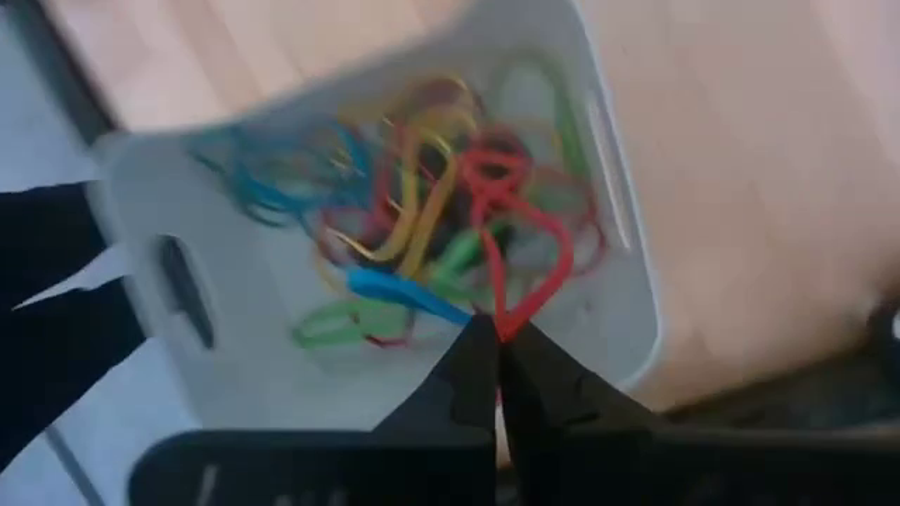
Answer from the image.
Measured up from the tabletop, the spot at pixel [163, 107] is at 0.0 inches.
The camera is 8.9 inches above the tabletop.
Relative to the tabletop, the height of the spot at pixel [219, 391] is 2.7 inches.
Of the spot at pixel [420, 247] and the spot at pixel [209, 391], the spot at pixel [420, 247] is lower.
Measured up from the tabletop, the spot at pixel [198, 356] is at 2.7 inches.
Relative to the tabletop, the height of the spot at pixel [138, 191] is 2.7 inches.
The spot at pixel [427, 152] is 1.1 inches above the tabletop.
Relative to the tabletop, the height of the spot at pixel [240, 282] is 1.1 inches.
